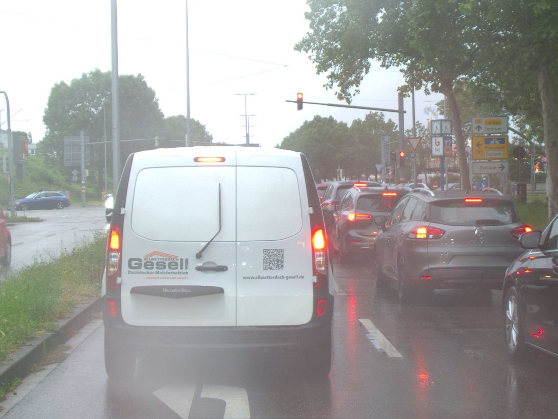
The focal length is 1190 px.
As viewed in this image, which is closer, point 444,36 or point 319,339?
point 319,339

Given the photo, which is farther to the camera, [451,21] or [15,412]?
[451,21]

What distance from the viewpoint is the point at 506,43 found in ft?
119

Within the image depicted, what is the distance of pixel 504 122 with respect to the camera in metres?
46.7

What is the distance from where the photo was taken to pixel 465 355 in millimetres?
14560

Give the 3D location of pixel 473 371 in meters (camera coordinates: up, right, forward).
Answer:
(-1.95, 2.35, 14.52)

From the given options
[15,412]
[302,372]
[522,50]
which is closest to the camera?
[15,412]

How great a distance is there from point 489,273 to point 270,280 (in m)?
6.36

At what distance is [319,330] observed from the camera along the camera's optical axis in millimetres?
8757

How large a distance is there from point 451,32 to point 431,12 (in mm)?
5671

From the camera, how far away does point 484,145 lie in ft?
153

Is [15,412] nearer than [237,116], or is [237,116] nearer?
[15,412]

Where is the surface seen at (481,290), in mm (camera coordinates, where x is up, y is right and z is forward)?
(-977, 2459, 14574)

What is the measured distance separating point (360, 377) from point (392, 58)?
136ft

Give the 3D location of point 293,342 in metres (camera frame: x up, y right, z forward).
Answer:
(-0.95, 0.10, 8.65)

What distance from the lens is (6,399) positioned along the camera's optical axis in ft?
27.0

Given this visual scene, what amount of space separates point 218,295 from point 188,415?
0.97 m

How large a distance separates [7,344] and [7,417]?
7.09 ft

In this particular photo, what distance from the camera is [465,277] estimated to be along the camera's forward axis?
14.5m

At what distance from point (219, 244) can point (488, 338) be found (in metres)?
6.80

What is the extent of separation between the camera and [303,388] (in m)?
8.72

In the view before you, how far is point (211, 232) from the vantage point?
872 cm

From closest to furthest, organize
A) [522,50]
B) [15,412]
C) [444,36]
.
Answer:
[15,412], [522,50], [444,36]
